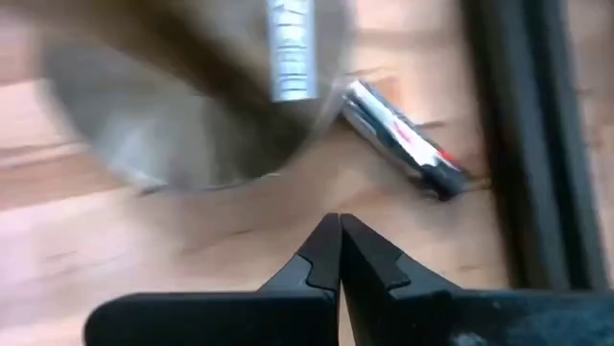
Input: What's the z-distance of the spot at pixel (200, 234) from the camera? Use mm.
Output: 126 mm.
Input: Is the spot at pixel (516, 16) in excess of 200 mm from the lens?
Output: no
Input: What distance is the spot at pixel (246, 272) from the camera at? Use mm.
Output: That's 126 mm.
Input: Camera distance of the spot at pixel (447, 150)? Use mm.
Output: 123 mm, roughly.
